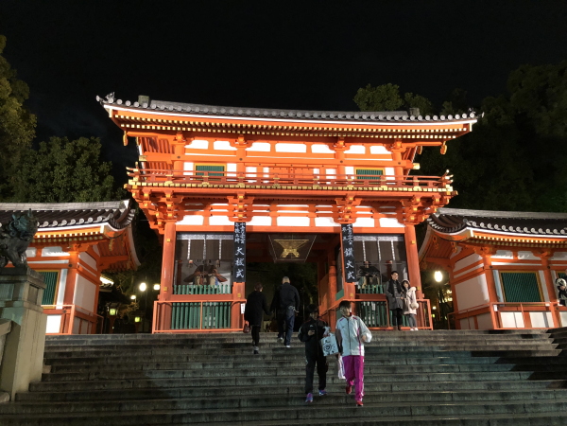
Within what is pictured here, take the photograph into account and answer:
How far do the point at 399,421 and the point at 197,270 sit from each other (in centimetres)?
993

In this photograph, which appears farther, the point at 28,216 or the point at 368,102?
the point at 368,102

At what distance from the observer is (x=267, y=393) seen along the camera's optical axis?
7090mm

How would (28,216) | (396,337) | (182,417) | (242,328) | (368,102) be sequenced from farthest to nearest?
(368,102) → (242,328) → (396,337) → (28,216) → (182,417)

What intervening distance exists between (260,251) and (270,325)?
9235mm

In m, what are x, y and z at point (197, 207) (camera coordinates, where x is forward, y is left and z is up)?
(15.27, 3.13, 0.19)

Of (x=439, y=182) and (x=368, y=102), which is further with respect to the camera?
(x=368, y=102)

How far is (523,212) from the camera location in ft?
64.2

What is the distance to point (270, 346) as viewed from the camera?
956 cm

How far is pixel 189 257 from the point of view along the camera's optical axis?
48.1 ft

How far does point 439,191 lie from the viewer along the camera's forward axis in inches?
583

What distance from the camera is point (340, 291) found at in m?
15.2

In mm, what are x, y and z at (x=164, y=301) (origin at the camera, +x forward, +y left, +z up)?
(13430, 3777, -2814)

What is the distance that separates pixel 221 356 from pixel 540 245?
1328 cm

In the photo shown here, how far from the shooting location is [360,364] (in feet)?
20.9

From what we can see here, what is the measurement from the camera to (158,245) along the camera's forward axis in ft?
85.4

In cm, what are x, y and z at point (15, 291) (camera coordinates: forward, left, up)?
(719, 457, -133)

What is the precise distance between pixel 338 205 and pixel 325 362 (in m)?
8.97

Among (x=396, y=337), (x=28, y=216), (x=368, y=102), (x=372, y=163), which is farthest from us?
(x=368, y=102)

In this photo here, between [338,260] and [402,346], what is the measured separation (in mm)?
6556

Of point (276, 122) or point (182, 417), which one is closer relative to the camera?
point (182, 417)

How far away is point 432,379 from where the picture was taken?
7895mm

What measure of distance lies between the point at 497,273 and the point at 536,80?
1840 centimetres
